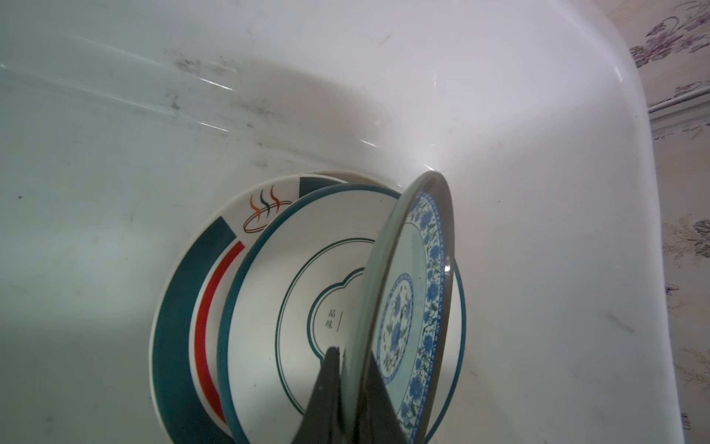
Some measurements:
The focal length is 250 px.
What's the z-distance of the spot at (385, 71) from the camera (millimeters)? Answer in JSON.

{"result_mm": 156}

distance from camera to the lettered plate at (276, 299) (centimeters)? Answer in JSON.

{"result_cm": 14.9}

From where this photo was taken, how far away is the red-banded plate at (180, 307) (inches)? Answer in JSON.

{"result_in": 5.1}

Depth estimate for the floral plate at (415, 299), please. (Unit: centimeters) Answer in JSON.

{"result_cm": 16.3}

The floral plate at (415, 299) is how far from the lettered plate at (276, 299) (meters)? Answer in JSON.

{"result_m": 0.088}

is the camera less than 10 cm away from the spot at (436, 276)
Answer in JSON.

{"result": false}

